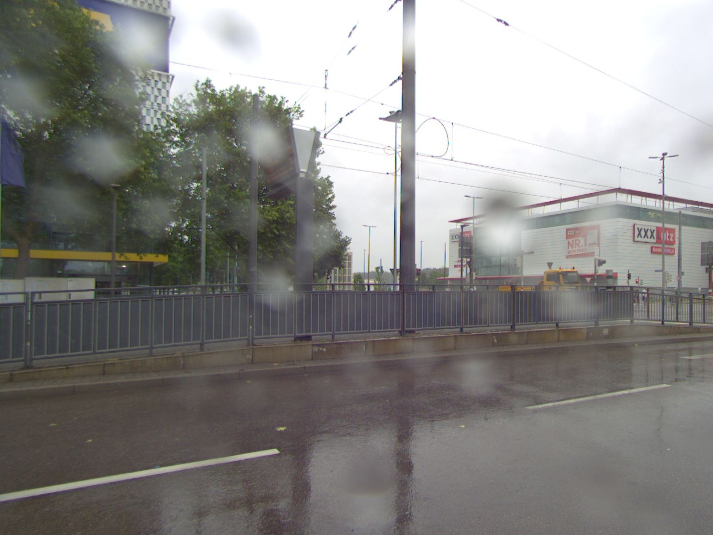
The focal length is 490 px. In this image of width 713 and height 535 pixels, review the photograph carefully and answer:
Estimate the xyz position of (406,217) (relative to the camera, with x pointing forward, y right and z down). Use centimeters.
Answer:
(975, 101, -95)

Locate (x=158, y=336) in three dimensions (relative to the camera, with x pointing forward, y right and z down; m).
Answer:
(7.34, -2.85, 0.97)

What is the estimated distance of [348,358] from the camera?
8333 millimetres

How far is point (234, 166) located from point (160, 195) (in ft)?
19.9

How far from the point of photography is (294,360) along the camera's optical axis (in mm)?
7906

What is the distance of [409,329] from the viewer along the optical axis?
9.51 meters

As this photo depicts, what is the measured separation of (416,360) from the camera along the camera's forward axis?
8610mm

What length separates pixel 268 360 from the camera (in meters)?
7.78

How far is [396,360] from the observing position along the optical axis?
8402 mm

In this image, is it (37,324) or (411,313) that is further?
(411,313)

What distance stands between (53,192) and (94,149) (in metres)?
6.37

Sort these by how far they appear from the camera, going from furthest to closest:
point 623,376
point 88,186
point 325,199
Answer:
1. point 325,199
2. point 88,186
3. point 623,376

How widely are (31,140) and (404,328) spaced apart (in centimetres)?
3384

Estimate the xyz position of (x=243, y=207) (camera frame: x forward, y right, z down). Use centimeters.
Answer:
(3786, -846, -430)

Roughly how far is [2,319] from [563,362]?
10.4m

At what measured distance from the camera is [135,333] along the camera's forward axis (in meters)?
7.17

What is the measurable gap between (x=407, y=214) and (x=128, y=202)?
87.8 feet

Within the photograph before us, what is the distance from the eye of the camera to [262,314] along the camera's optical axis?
8072 millimetres

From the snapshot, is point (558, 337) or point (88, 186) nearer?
point (558, 337)

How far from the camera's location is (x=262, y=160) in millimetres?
9868

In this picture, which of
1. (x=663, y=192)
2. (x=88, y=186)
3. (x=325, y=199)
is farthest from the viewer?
(x=663, y=192)

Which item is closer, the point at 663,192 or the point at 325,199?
the point at 325,199

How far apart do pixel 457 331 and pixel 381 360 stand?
207cm
